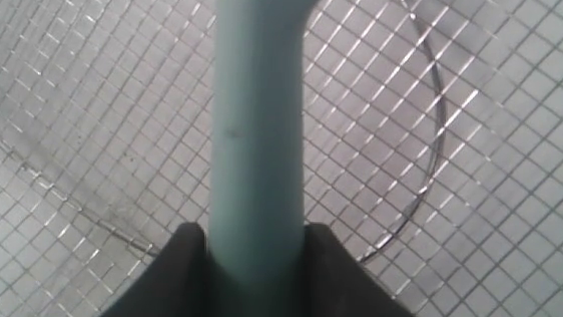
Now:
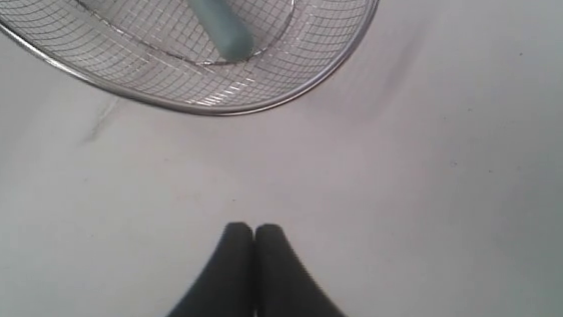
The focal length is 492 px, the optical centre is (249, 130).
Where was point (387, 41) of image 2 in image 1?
out of view
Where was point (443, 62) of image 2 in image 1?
out of view
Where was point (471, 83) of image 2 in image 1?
out of view
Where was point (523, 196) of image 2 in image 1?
out of view
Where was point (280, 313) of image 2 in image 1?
on the gripper
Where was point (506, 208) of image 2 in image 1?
out of view
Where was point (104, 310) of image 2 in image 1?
out of view
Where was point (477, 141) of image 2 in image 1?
out of view
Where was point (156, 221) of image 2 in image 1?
out of view
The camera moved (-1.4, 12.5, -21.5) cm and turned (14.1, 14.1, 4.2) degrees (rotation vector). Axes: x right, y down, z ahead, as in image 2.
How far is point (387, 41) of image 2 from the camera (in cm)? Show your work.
Same point in image 1: out of view, so can't triangulate
Depth by eye ≈ 34.9 cm
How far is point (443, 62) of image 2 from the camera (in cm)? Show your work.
Same point in image 1: out of view, so can't triangulate
Depth by eye ≈ 34.7 cm
